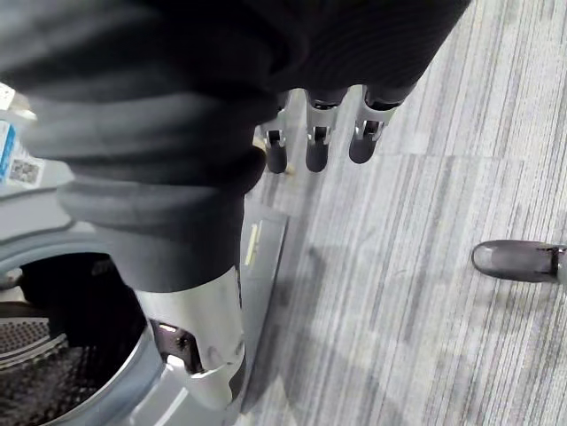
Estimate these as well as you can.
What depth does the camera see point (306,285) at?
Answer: 65.5cm
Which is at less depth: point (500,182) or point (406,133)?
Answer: point (500,182)
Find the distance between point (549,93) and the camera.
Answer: 47.4cm
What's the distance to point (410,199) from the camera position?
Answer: 56.7cm
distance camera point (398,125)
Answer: 60.3cm
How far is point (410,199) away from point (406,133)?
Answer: 14.9cm
